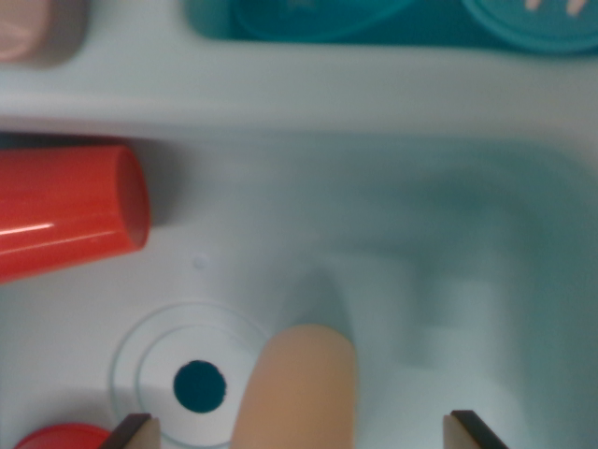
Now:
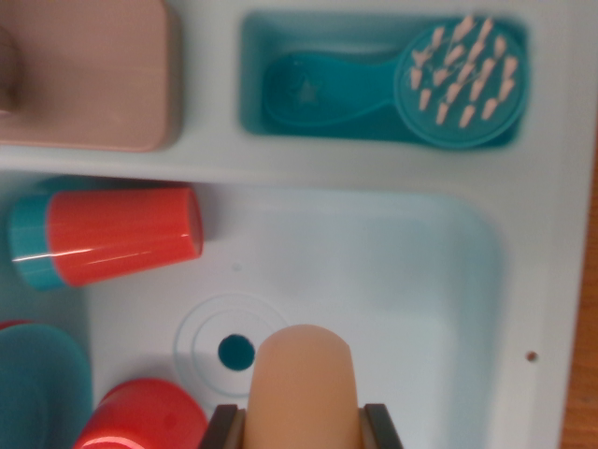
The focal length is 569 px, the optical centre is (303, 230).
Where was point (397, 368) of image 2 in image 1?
[427, 407]
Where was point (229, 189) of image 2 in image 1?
[186, 152]
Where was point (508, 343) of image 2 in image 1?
out of view
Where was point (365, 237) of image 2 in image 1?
[383, 221]
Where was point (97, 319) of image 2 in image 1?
[0, 339]
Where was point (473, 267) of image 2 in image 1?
[552, 263]
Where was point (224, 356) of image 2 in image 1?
[183, 393]
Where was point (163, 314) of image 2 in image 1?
[93, 333]
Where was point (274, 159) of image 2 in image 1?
[246, 78]
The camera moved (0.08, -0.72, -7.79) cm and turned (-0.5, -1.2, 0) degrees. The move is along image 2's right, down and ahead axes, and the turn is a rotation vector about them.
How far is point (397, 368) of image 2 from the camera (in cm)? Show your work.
In image 1: (427, 407)
Lens distortion: small
Without the rotation = (427, 407) rotated by (0.5, 1.2, 0) degrees = (439, 402)
Shift in x = 439 − 397 = 42 px
Pixels from centre = 439 − 303 = 136 px
Depth = (focal length × move right − pixels from centre × move ahead) / shift = (569 × 0.08 − 136 × (-7.79)) / 42 = (45.52 − (-1059.44)) / 42 = 1104.96 / 42 = 26.3 cm
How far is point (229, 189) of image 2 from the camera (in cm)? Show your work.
In image 1: (186, 152)
Lens distortion: small
Without the rotation = (186, 152) rotated by (0.5, 1.2, 0) degrees = (198, 147)
Shift in y = 147 − 189 = -42 px
Pixels from centre = 147 − 230 = -83 px
Depth = (focal length × move down − pixels from centre × move ahead) / shift = (569 × (-0.72) − (-83) × (-7.79)) / (-42) = (-409.68 − 646.57) / (-42) = -1056.25 / (-42) = 25.1 cm
